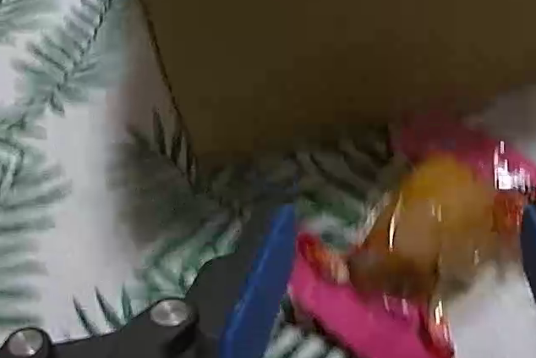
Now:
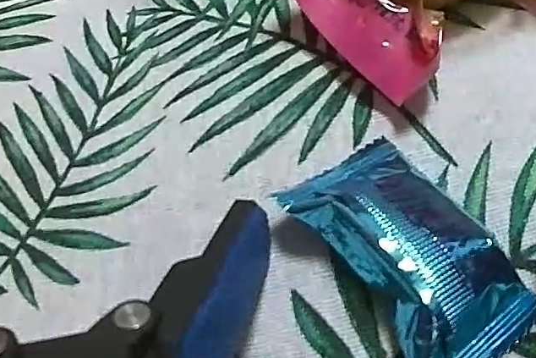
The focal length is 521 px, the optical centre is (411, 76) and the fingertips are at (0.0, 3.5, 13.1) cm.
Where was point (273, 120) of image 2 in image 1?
out of view
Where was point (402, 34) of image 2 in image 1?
[413, 331]
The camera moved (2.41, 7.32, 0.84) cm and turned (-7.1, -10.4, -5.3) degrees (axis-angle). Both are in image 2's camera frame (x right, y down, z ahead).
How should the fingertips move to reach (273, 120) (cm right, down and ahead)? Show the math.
In image 1: out of view, so can't triangulate
Depth ~ 14.4 cm
Right of the camera = (x - centre x) * depth / focal length = (273 - 411) * 14.4 / 521 = -3.8 cm
Down from the camera = (y - centre y) * depth / focal length = (120 - 76) * 14.4 / 521 = 1.2 cm
From the fingertips = (right, down, depth) - fingertips = (-3.8, 1.2, 14.4) - (0.0, 3.5, 13.1) = (-3.8, -2.3, 1.3) cm
Would the fingertips close on that exact spot? no
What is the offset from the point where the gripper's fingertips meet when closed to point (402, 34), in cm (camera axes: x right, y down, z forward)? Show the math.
In image 1: (413, 331)
Lens distortion: too large to triangulate
Depth ~ 14.6 cm
Right of the camera = (x - centre x) * depth / focal length = (402 - 411) * 14.6 / 521 = -0.3 cm
Down from the camera = (y - centre y) * depth / focal length = (34 - 76) * 14.6 / 521 = -1.2 cm
From the fingertips = (right, down, depth) - fingertips = (-0.3, -1.2, 14.6) - (0.0, 3.5, 13.1) = (-0.3, -4.7, 1.5) cm
Would the fingertips close on that exact spot? no
